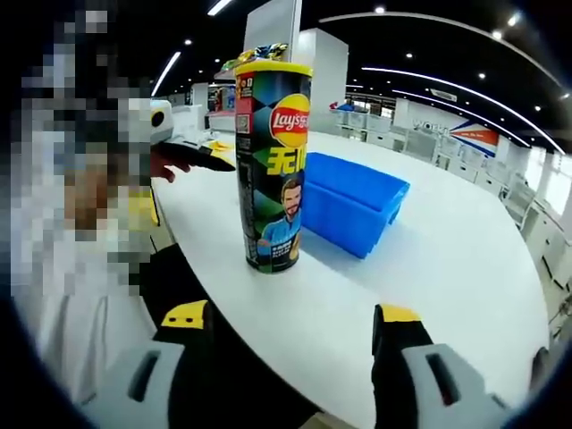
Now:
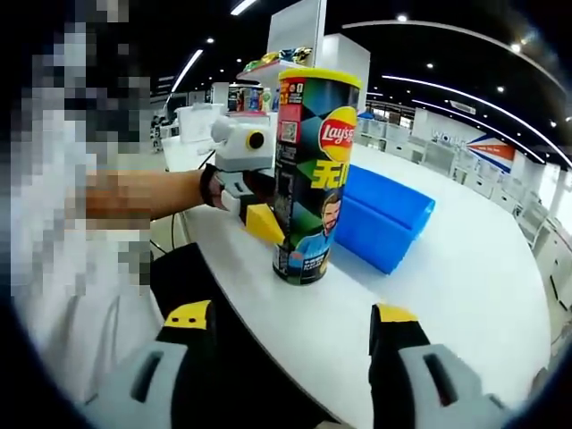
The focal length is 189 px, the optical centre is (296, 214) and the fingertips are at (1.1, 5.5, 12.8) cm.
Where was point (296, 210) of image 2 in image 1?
[256, 198]
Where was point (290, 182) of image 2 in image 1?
[248, 171]
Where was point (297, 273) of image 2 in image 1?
[267, 260]
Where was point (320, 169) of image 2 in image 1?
[274, 156]
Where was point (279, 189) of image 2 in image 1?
[240, 179]
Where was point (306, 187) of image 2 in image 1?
[262, 174]
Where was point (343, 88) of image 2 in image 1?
[293, 78]
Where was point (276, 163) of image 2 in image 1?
[236, 154]
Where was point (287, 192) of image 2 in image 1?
[247, 181]
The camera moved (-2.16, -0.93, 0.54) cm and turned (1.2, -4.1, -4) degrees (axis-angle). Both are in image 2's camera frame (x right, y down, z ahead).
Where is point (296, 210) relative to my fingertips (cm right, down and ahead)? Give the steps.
Match in image 1: (256, 198)
Lens distortion: small
With the camera's turn undone = (256, 198) rotated by (-1.2, 4.1, 4) degrees = (271, 200)
Disparity in x = 271 − 296 = -25 px
Pixels from centre = 271 − 296 = -25 px
Depth = (focal length × move right − pixels from centre × move ahead) / disparity = (189 × (-2.16) − (-25) × 0.54) / (-25) = (-408.24 − (-13.5)) / (-25) = -394.74 / (-25) = 15.8 cm
Right of the camera = (x − centre x) × depth / focal length = (296 − 296) × 15.8 / 189 = 0.0 cm
Down from the camera = (y − centre y) × depth / focal length = (210 − 214) × 15.8 / 189 = -0.3 cm
Offset = (right, down, depth) − fingertips = (0.0, -0.3, 15.8) − (1.1, 5.5, 12.8) = (-1.1, -5.8, 3.0) cm
If I closed now, would that point be between the fingertips? no
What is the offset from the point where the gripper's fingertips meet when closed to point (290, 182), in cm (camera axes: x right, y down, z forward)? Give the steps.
Match in image 1: (248, 171)
Lens distortion: small
With the camera's turn undone = (248, 171) rotated by (-1.2, 4.1, 4) degrees = (265, 173)
Disparity in x = 265 − 290 = -25 px
Pixels from centre = 265 − 296 = -31 px
Depth = (focal length × move right − pixels from centre × move ahead) / disparity = (189 × (-2.16) − (-31) × 0.54) / (-25) = (-408.24 − (-16.74)) / (-25) = -391.5 / (-25) = 15.7 cm
Right of the camera = (x − centre x) × depth / focal length = (290 − 296) × 15.7 / 189 = -0.5 cm
Down from the camera = (y − centre y) × depth / focal length = (182 − 214) × 15.7 / 189 = -2.7 cm
Offset = (right, down, depth) − fingertips = (-0.5, -2.7, 15.7) − (1.1, 5.5, 12.8) = (-1.6, -8.2, 2.9) cm
If I closed now, would that point be between the fingertips? no
